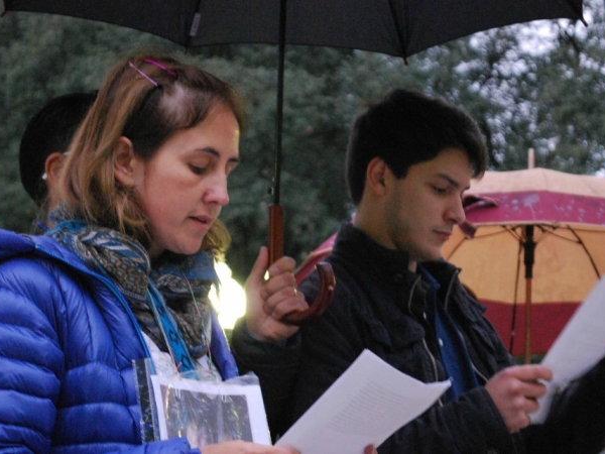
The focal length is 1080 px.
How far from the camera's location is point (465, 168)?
114 inches

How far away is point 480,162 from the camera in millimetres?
2979

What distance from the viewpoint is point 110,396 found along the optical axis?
5.68 feet

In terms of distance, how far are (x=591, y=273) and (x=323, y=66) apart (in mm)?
5343

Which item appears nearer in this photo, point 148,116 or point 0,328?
point 0,328

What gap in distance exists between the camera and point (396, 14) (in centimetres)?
302

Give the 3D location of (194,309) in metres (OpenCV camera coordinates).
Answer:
(-0.21, 0.16, 2.07)

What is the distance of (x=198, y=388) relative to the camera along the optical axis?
1.84 metres

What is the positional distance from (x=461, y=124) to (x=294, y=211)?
220 inches

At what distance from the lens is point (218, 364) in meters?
2.17

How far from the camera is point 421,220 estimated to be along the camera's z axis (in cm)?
280

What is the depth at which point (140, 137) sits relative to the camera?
6.56ft

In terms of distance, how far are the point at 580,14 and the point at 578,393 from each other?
1044 mm

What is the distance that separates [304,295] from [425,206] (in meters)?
0.49

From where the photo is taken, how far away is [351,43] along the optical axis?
10.1 feet

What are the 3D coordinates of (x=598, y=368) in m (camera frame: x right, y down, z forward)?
(0.80, 0.38, 2.94)

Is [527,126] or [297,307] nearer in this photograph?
[297,307]

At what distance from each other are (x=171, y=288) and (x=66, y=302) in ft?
0.92

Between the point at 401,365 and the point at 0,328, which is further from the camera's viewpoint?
the point at 401,365

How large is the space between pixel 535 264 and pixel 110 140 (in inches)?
96.7

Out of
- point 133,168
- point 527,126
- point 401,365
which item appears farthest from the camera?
point 527,126

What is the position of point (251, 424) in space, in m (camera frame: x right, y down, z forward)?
(-0.09, 0.35, 1.91)

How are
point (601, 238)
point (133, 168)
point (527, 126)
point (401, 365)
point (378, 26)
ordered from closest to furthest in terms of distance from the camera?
1. point (133, 168)
2. point (401, 365)
3. point (378, 26)
4. point (601, 238)
5. point (527, 126)
